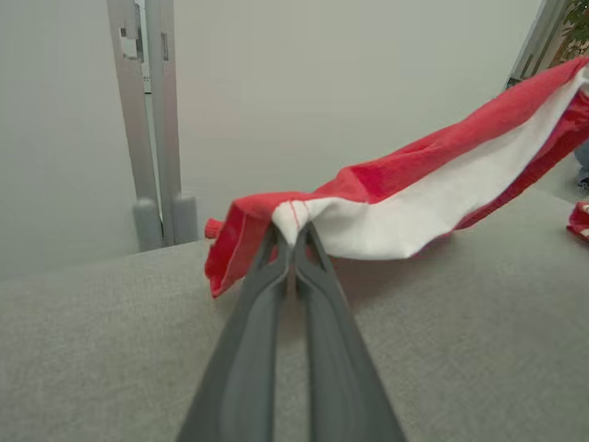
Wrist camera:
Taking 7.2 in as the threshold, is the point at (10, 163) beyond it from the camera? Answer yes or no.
yes
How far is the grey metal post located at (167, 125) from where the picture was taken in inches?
approx. 17.6 in
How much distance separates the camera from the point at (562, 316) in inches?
approx. 10.5 in
